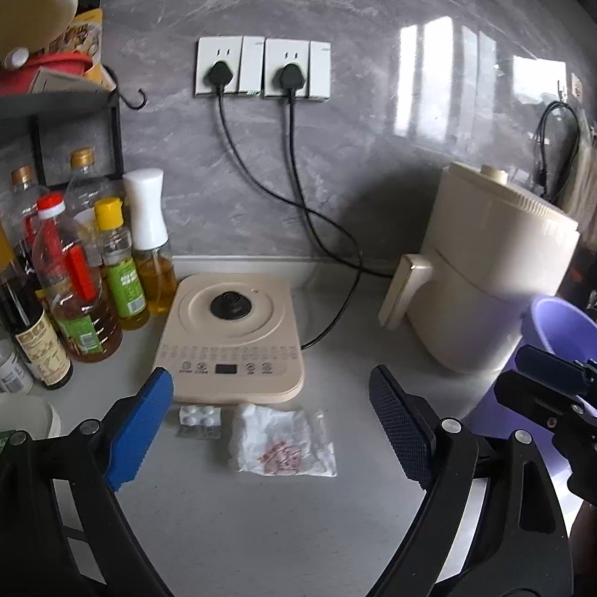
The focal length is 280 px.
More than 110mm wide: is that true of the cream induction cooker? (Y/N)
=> Y
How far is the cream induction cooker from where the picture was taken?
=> Around 329mm
